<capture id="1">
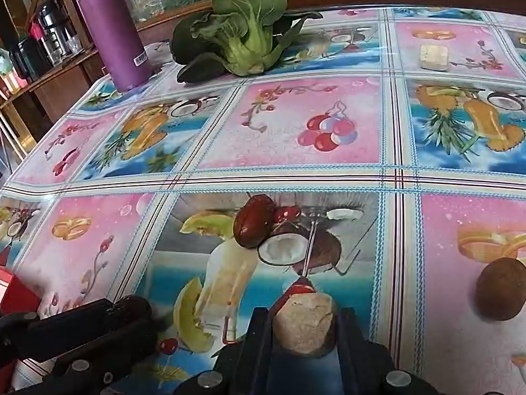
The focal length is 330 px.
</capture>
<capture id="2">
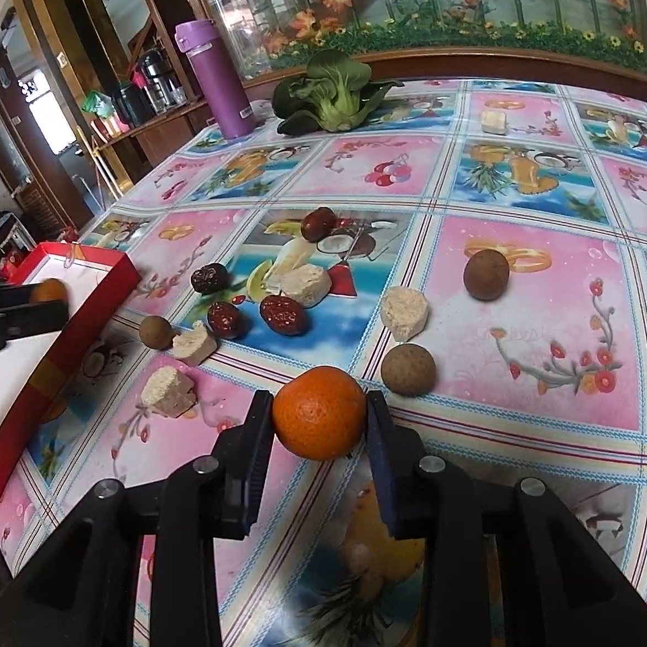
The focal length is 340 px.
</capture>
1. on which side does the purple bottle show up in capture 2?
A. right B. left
B.
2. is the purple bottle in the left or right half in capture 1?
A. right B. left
B.
